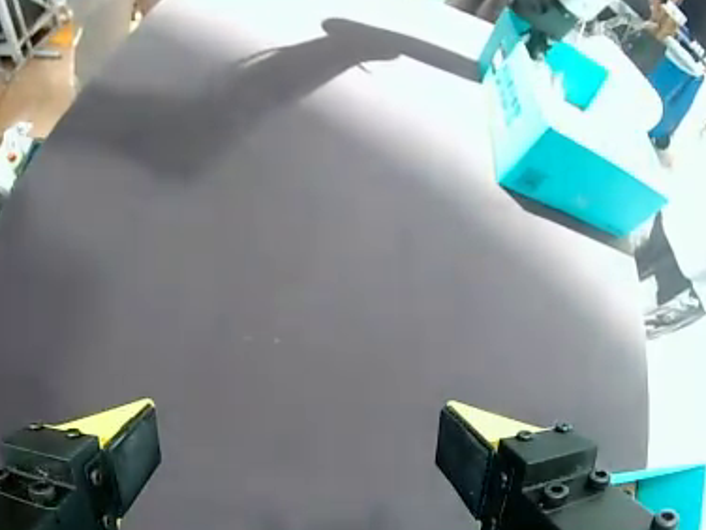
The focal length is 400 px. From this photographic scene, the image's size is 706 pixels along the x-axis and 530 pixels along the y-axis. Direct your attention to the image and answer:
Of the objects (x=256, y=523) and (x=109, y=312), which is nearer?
(x=256, y=523)

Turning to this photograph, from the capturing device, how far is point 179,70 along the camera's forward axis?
19.85 inches

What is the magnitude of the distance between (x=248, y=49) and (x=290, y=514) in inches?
25.37

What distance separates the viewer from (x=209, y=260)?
39.7 cm

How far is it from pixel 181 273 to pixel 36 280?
0.561ft

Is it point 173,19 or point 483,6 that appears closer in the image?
point 173,19

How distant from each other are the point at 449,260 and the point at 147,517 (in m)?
0.439

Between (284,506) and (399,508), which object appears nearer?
(284,506)

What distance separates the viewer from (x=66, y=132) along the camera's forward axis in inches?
16.14

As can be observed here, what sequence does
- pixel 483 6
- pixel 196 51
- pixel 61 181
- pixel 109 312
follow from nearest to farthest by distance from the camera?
pixel 109 312
pixel 61 181
pixel 196 51
pixel 483 6

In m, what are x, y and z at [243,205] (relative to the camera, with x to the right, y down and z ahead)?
(-0.124, -0.068, 0.436)

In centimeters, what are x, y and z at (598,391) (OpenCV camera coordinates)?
(35.7, 17.7, 46.9)

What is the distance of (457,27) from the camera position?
0.790 metres

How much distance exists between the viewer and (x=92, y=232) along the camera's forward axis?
37.0cm

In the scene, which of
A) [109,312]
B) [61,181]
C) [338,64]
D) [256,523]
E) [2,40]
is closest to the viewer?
[256,523]

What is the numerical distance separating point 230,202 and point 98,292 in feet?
0.590

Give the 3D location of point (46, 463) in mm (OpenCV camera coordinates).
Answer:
(-62, 42, 55)

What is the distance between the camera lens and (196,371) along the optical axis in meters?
0.347

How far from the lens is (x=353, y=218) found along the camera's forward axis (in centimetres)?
46.9

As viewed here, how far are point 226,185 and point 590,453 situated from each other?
1.455 ft

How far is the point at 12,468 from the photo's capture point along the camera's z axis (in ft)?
0.174

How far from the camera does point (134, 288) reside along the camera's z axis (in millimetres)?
361

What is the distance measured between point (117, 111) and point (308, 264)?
34.5 centimetres
